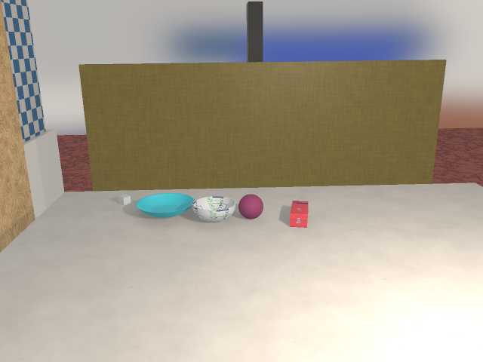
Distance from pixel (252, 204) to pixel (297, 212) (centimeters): 10.0
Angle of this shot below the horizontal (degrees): 17
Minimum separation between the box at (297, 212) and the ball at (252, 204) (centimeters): 6.3
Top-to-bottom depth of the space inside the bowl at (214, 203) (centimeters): 3.7
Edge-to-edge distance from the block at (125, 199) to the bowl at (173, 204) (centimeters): 5.2
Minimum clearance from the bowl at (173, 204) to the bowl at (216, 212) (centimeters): 0.9
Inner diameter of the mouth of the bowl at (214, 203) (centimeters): 9.2
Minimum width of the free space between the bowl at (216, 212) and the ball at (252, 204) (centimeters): 0.6
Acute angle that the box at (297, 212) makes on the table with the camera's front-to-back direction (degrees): 10
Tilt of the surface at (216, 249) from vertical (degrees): 90
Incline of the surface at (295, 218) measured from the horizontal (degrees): 89
